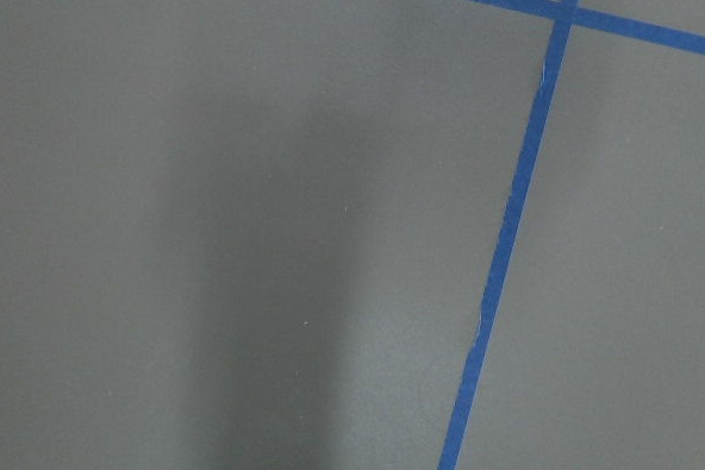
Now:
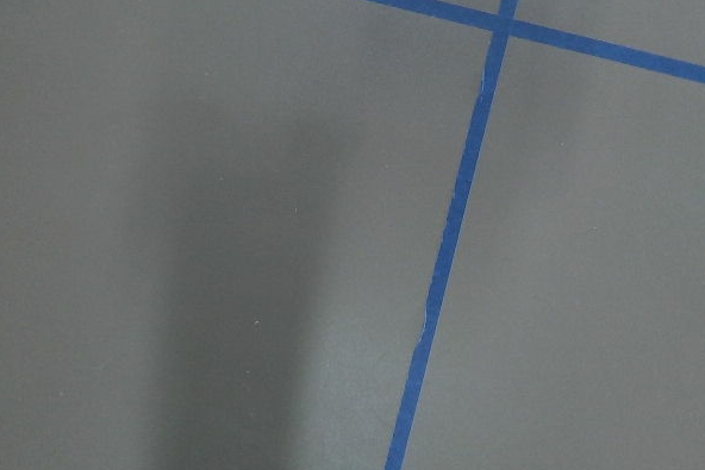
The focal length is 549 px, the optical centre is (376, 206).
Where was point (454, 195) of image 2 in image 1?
[511, 194]
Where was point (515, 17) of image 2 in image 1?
[578, 5]
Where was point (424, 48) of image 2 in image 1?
[481, 38]
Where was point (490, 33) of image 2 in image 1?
[551, 23]
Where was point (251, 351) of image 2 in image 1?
[301, 352]
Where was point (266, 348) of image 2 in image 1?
[315, 349]
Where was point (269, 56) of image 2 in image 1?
[319, 49]
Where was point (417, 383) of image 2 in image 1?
[470, 388]
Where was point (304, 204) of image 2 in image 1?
[354, 202]
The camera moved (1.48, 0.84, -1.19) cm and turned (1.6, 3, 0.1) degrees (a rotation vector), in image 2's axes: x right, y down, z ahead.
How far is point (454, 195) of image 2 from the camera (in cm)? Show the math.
In image 1: (511, 194)
Lens distortion: small
Without the rotation = (511, 194) rotated by (-1.6, -3, -0.1) degrees = (481, 209)
Parallax in x = 481 − 454 = 27 px
Pixels from centre = 481 − 376 = 105 px
Depth = (focal length × move right − pixels from centre × move ahead) / parallax = (549 × 1.48 − 105 × (-1.19)) / 27 = (812.52 − (-124.95)) / 27 = 937.47 / 27 = 34.7 cm
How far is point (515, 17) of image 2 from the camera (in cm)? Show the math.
In image 1: (578, 5)
Lens distortion: small
Without the rotation = (578, 5) rotated by (-1.6, -3, -0.1) degrees = (544, 25)
Parallax in x = 544 − 515 = 29 px
Pixels from centre = 544 − 376 = 168 px
Depth = (focal length × move right − pixels from centre × move ahead) / parallax = (549 × 1.48 − 168 × (-1.19)) / 29 = (812.52 − (-199.92)) / 29 = 1012.44 / 29 = 34.9 cm
